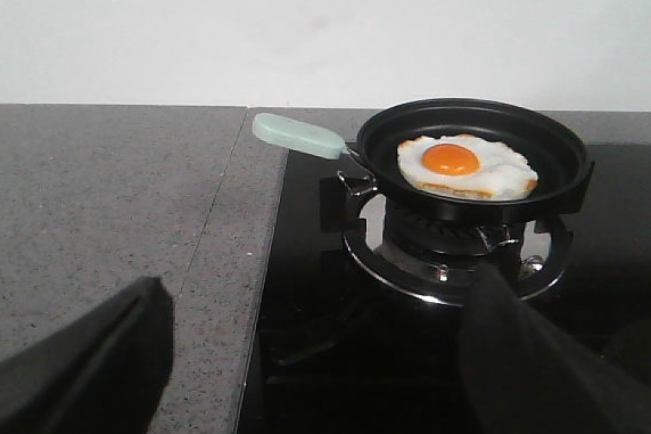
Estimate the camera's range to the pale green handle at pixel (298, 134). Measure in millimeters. 373 mm
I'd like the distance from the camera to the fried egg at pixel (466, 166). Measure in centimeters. 41.1 cm
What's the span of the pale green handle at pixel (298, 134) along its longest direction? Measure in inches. 2.6 in
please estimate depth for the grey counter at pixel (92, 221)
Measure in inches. 19.2 in
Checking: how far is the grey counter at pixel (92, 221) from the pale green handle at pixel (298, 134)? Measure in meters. 0.228 m
